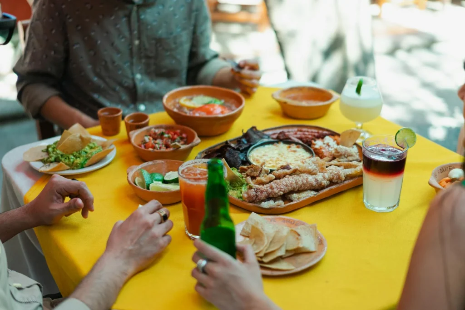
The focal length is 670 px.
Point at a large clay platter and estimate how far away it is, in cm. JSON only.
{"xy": [298, 202], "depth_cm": 154.5}
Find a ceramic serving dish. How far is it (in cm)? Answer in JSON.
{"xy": [293, 259], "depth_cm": 137.1}
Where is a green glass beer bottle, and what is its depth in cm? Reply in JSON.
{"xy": [218, 211], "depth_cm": 123.3}
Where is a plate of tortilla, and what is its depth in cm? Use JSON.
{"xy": [72, 153], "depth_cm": 173.2}
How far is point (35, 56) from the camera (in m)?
2.246
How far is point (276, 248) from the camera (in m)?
1.360
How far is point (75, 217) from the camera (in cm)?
154.1
